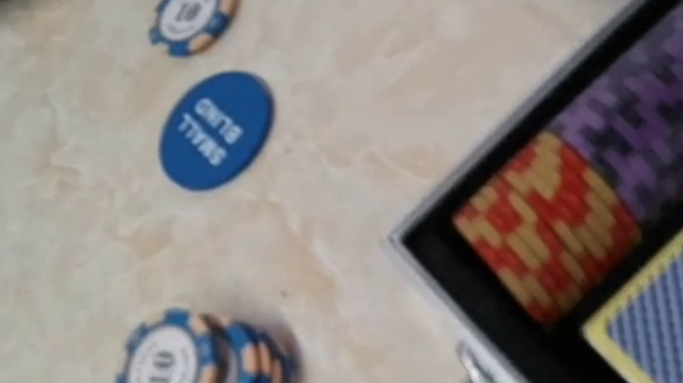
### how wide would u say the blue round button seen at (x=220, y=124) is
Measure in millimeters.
It's about 50 millimeters across.

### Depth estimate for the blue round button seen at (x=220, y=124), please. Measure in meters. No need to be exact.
0.31 meters, roughly.

